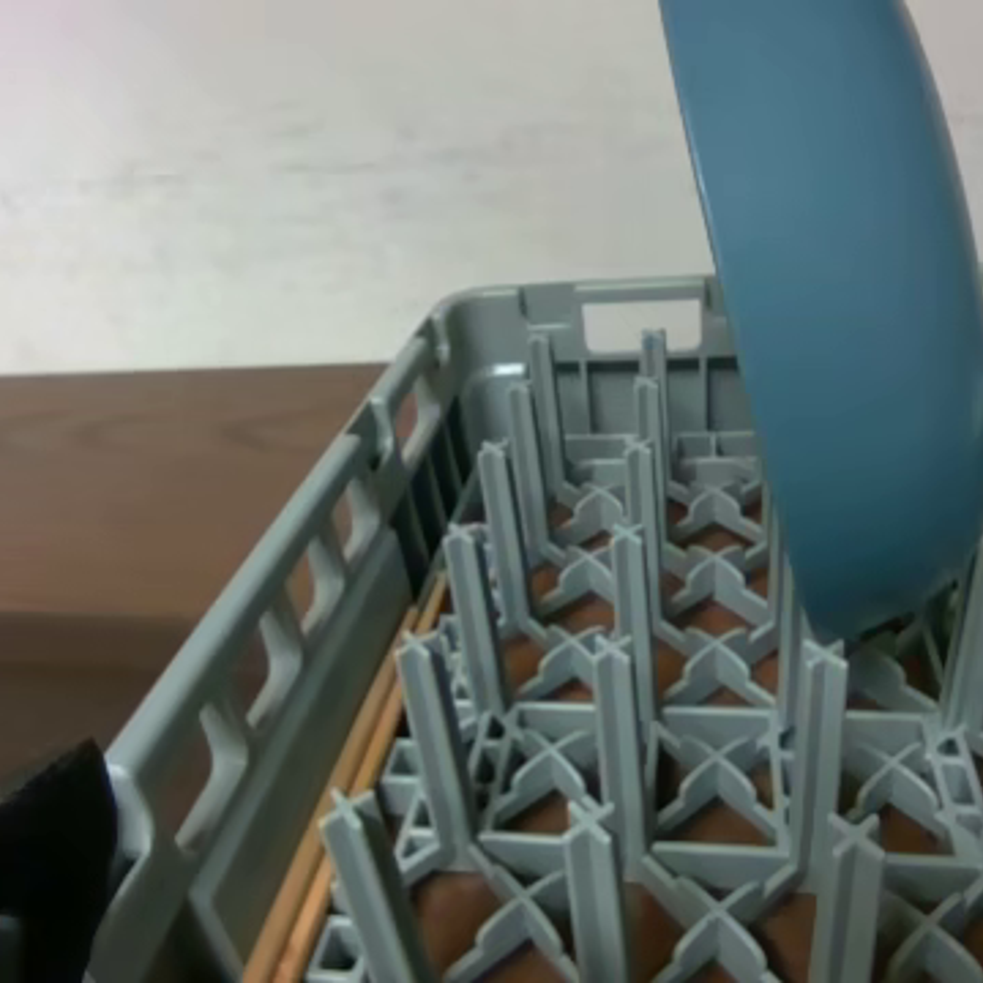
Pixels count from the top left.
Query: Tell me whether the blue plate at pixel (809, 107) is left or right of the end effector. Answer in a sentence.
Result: Relative to the gripper, the blue plate at pixel (809, 107) is on the right.
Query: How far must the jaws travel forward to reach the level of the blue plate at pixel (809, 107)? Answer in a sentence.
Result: Moving straight along its axis, the tool tip reaches the level of the blue plate at pixel (809, 107) after 4.2in.
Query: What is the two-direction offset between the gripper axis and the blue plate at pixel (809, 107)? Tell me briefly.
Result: It's 1.8in right and 2.6in up in the gripper's frame.
